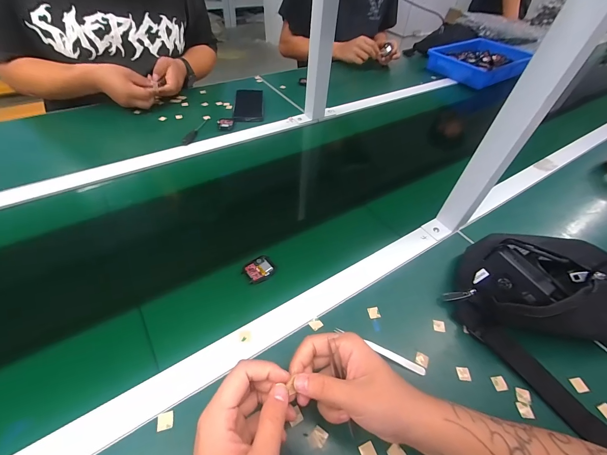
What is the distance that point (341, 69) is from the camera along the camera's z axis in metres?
1.108

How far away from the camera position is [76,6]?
656 mm

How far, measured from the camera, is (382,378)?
0.254 m

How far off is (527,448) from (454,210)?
13.50 inches

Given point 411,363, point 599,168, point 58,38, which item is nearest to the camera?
point 411,363

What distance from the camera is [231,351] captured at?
34.9 cm

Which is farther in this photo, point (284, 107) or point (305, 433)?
point (284, 107)

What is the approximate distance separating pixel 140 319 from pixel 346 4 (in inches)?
48.25

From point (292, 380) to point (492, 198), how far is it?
79.4 centimetres

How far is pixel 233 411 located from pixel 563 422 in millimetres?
383

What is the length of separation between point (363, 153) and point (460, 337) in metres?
1.272

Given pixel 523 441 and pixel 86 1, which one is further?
pixel 86 1

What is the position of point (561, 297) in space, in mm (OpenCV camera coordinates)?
(347, 94, 380)

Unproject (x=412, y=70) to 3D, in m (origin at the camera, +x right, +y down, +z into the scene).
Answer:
(0.452, -0.650, 1.172)

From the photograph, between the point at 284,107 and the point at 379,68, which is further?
the point at 379,68

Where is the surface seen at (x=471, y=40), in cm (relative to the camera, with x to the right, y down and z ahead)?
(76.2, -84.5, 128.3)

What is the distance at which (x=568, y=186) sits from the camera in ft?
2.382

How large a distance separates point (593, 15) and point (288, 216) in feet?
3.000

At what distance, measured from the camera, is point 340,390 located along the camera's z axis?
0.244 meters

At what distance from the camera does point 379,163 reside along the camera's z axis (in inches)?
66.90

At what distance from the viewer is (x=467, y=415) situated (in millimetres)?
256

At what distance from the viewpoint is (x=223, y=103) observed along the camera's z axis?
0.799 m

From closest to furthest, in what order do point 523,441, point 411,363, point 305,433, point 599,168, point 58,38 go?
1. point 523,441
2. point 305,433
3. point 411,363
4. point 58,38
5. point 599,168
